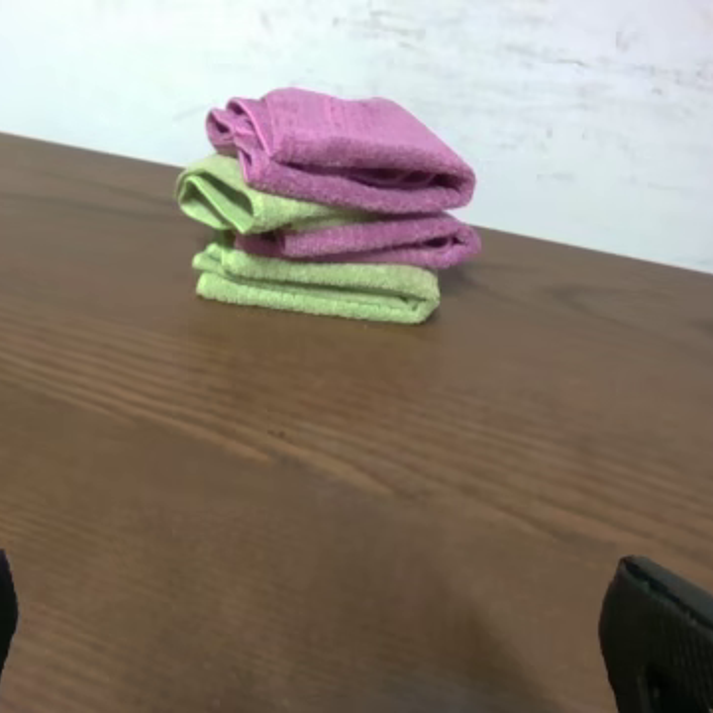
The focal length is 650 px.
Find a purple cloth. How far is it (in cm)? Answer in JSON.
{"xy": [335, 151], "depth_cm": 36.9}
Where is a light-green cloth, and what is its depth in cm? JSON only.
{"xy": [381, 294], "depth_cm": 42.7}
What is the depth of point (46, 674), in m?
0.227
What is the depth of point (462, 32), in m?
0.553
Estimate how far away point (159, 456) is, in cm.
31.9
